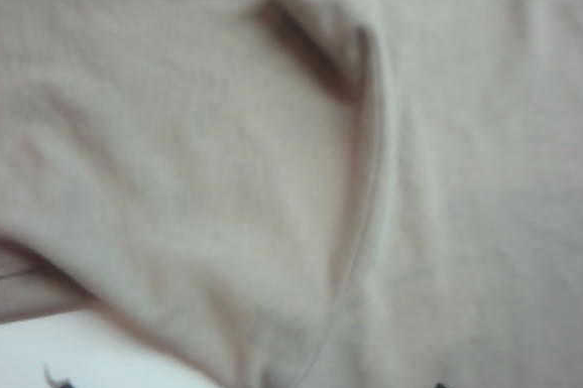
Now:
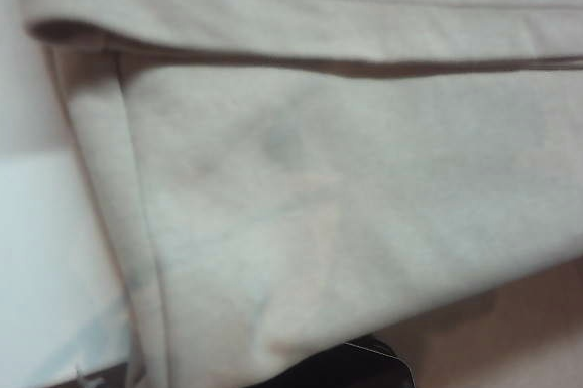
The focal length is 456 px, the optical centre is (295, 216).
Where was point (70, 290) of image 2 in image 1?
out of view
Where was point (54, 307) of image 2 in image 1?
out of view
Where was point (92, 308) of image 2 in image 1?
out of view
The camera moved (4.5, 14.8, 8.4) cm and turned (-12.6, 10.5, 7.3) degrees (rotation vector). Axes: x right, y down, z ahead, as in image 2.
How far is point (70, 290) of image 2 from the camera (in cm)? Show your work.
Same point in image 1: out of view, so can't triangulate
Depth by eye: about 12.0 cm
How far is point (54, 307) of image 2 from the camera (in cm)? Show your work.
Same point in image 1: out of view, so can't triangulate
Depth by eye: about 11.8 cm
